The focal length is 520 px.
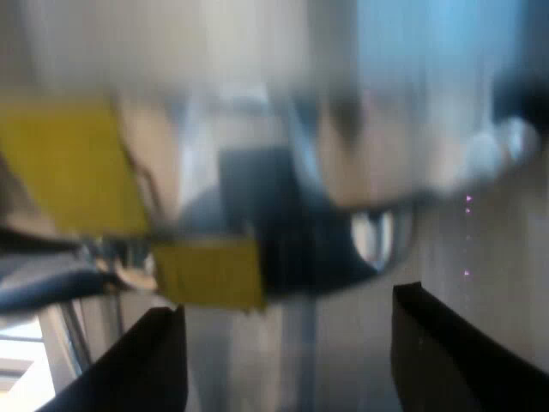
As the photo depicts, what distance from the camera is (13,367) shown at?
0.33 metres

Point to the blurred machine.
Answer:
(283, 223)
